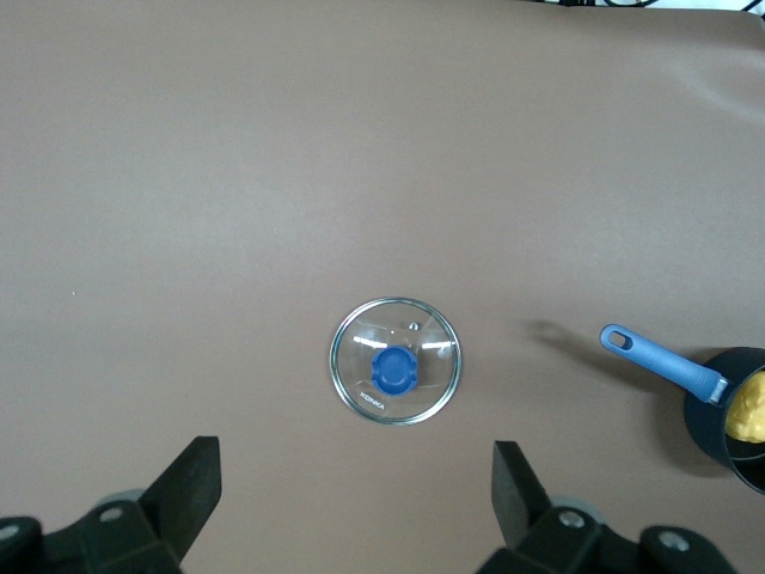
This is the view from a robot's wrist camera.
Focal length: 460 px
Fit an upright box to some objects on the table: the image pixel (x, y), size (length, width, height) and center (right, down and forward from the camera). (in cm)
glass lid: [393, 360], [16.9, 16.5, 5.7], [1.6, 10.1, 58.7] cm

